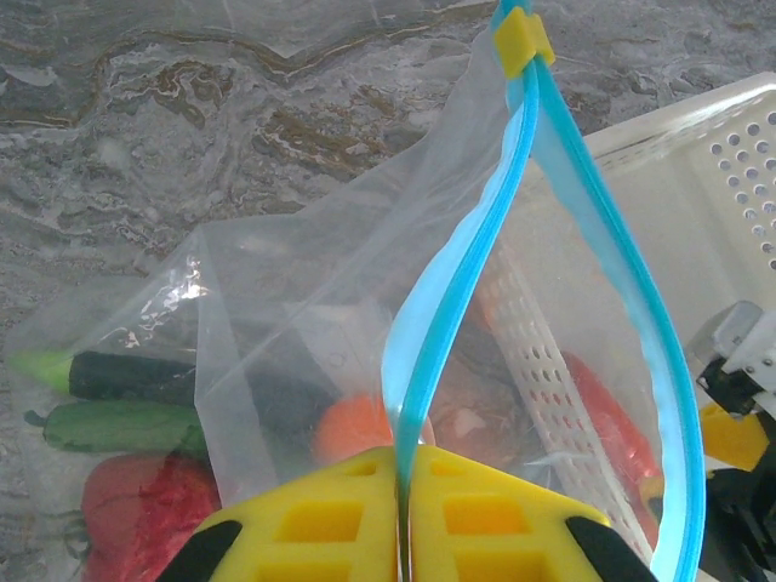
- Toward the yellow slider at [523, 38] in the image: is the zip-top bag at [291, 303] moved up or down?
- up
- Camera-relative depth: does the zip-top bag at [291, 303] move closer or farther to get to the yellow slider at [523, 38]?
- closer
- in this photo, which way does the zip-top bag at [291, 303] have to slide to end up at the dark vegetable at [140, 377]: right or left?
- left
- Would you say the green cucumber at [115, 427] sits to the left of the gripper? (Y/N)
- Y
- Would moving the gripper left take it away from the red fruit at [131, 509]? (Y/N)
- N
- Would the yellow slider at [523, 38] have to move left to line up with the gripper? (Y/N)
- Y
